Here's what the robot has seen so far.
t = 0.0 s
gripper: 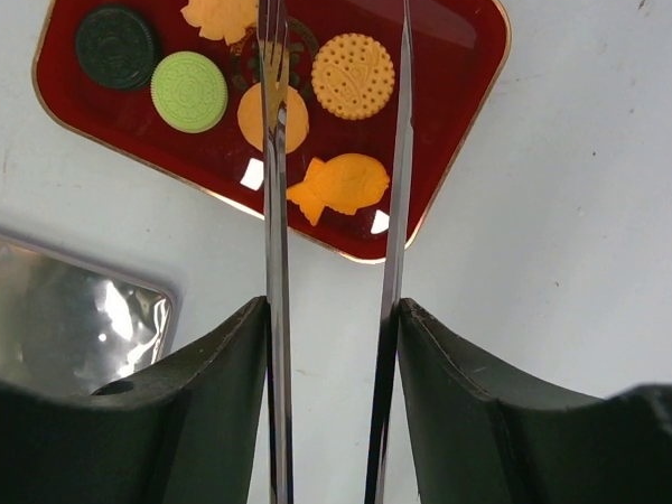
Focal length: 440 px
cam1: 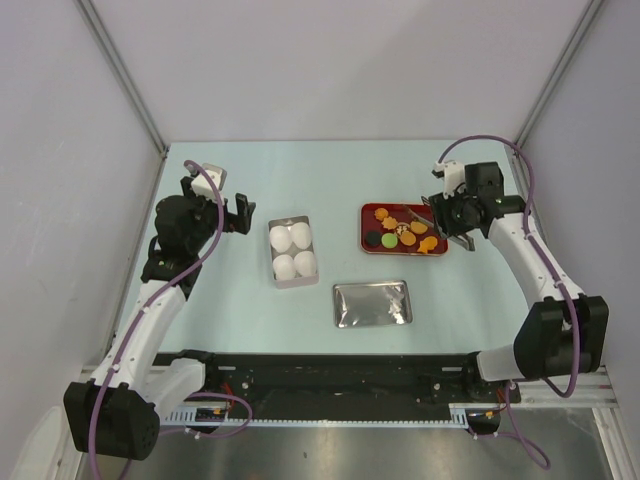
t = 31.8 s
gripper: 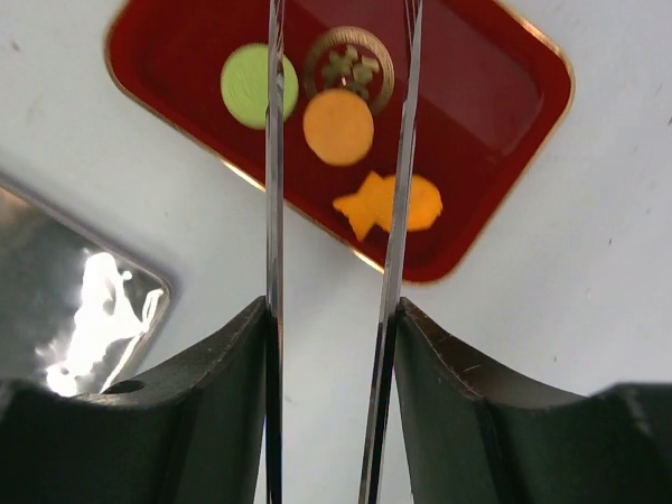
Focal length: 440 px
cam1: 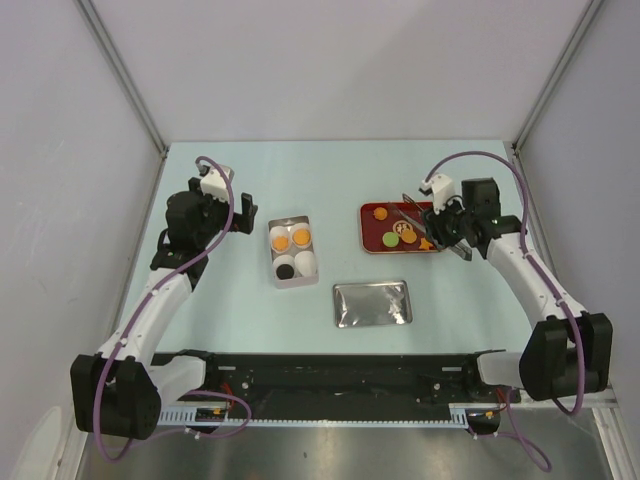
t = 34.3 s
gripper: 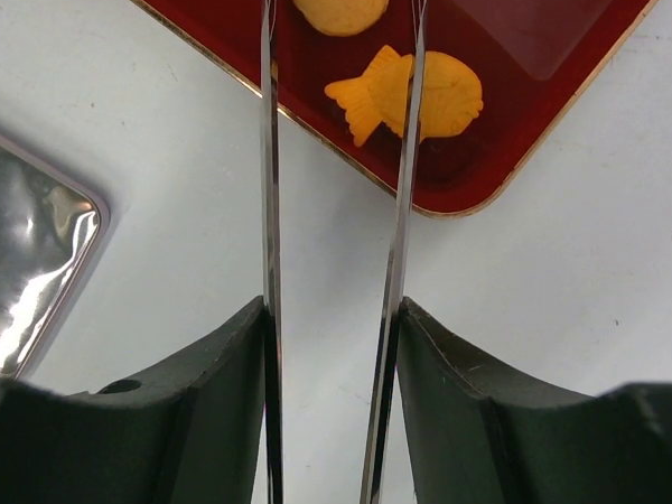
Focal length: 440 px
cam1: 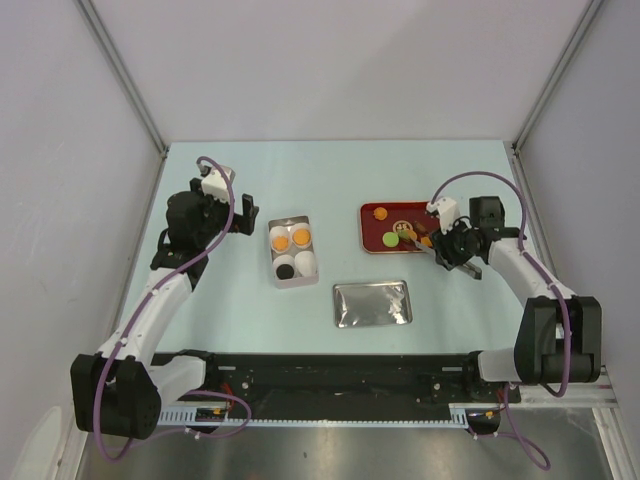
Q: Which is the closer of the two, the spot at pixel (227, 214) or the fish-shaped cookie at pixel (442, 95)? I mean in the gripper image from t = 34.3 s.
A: The fish-shaped cookie at pixel (442, 95).
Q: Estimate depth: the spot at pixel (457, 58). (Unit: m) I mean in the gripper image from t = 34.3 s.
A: It's 0.189 m away.
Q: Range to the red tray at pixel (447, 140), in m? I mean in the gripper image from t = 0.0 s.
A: Somewhere near 0.266 m.
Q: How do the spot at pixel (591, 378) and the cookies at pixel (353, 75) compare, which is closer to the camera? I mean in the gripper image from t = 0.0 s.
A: Pretty sure it's the cookies at pixel (353, 75).
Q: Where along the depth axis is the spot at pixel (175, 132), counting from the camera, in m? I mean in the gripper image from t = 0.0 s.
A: About 0.267 m.
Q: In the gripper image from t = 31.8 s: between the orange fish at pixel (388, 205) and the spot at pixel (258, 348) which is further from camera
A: The orange fish at pixel (388, 205) is further away.
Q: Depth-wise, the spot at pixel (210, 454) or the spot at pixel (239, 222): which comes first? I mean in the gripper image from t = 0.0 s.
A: The spot at pixel (210, 454), it seems.
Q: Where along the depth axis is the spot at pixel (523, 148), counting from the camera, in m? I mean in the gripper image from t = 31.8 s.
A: Around 0.272 m.
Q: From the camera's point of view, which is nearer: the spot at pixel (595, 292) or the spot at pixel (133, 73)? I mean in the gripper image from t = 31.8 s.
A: Pretty sure it's the spot at pixel (133, 73).
